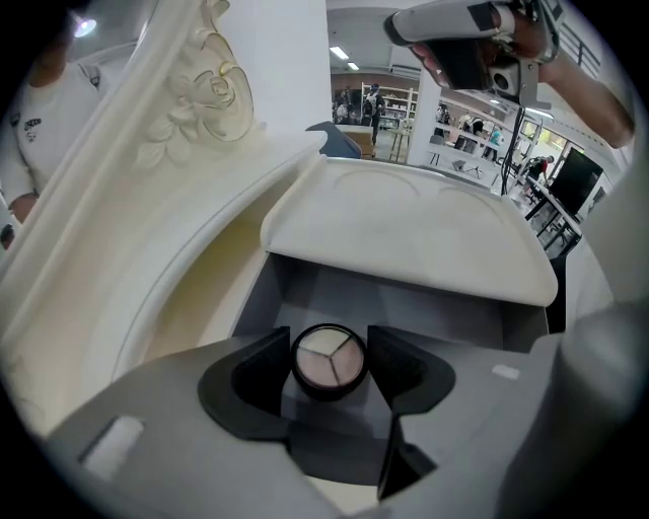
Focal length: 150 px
Question: Is the cream lid panel at (406, 228) less than 46 mm away from where the picture was taken? Write 1 for yes and 0 for no.
Answer: 0

Question: Give me the depth of the point at (218, 211).
Answer: About 101 mm.

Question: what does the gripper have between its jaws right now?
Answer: a round makeup compact

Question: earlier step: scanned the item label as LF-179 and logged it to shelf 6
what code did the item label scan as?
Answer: LF-179

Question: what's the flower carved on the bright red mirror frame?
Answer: the frame isn't bright red, it's cream, and the carved flower looks like a rose.

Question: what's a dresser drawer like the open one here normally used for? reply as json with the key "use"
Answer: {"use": "storing small personal items"}

Question: Along the viewing direction, how far away is the point at (269, 189)?
Answer: About 146 mm.

